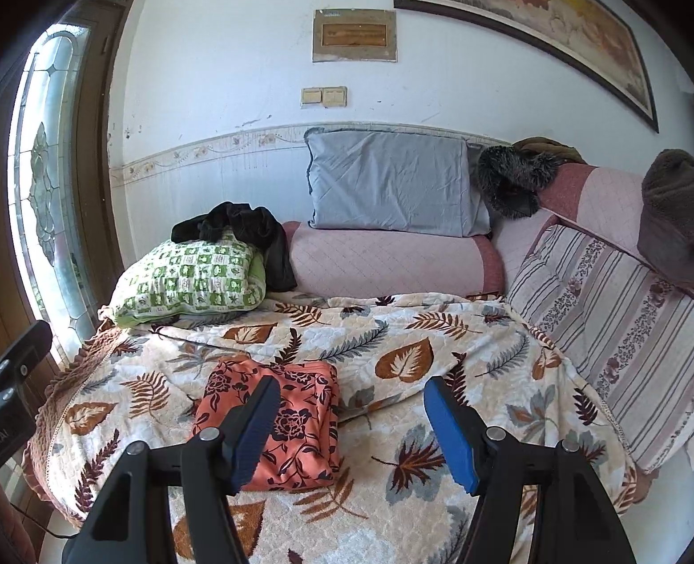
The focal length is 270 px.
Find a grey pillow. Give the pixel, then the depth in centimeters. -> column 394, row 188, 87.6 centimetres
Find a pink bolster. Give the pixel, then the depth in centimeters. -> column 389, row 264, 82.6 centimetres
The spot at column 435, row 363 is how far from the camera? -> 57.6 centimetres
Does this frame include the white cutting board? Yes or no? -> No
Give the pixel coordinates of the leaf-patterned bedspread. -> column 412, row 348
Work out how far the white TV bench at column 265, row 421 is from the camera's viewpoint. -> Not in view
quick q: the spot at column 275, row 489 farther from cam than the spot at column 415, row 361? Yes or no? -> No
